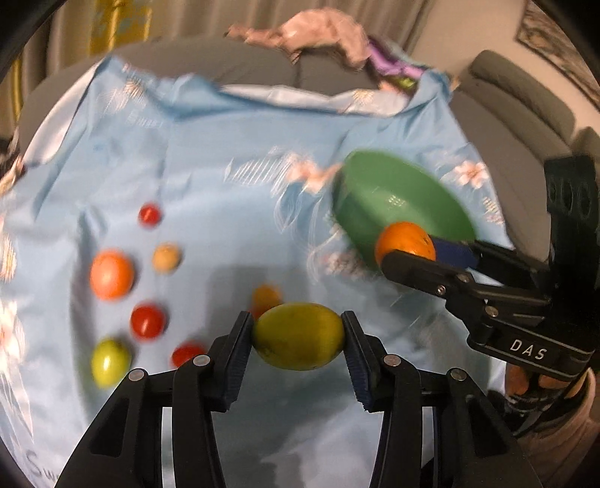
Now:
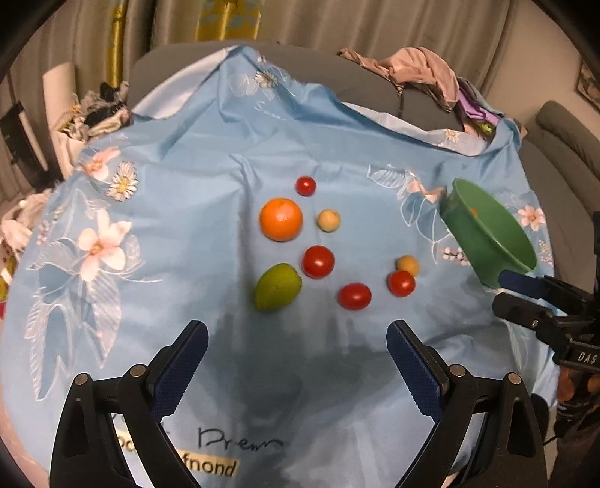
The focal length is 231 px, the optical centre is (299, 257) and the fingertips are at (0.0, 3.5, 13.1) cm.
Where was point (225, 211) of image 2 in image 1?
[64, 281]
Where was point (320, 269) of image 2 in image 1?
[148, 330]
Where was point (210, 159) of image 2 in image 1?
[59, 214]
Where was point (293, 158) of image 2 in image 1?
[137, 183]
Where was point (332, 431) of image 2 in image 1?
out of view
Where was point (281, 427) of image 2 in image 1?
out of view
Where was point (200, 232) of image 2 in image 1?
[51, 307]
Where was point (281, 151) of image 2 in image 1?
[129, 176]
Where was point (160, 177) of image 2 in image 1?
[27, 247]
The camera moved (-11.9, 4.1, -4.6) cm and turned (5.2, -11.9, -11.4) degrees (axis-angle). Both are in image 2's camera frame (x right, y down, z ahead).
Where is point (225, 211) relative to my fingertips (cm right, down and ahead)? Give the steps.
Same point in image 1: (64, 281)
Lens distortion: too large to triangulate
Depth by eye ≈ 21.8 cm
Right of the camera ≈ -7.2 cm
Down from the camera ≈ -4.5 cm
From the fingertips = (right, down, depth) - fingertips = (-7.2, -4.5, 21.8) - (0.0, 3.5, 13.1) = (-7.2, -8.0, 8.7) cm
Between the fingers? no
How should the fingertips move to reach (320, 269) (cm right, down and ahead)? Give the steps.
Same point in image 1: (148, 330)
Lens distortion: too large to triangulate
Depth by eye ≈ 20.9 cm
Right of the camera = (x - centre x) · depth / focal length = (320 - 299) · 20.9 / 231 = 1.9 cm
Down from the camera = (y - centre y) · depth / focal length = (269 - 257) · 20.9 / 231 = 1.1 cm
From the fingertips = (right, down, depth) - fingertips = (1.9, 1.1, 20.9) - (0.0, 3.5, 13.1) = (1.9, -2.4, 7.8) cm
Between the fingers? no
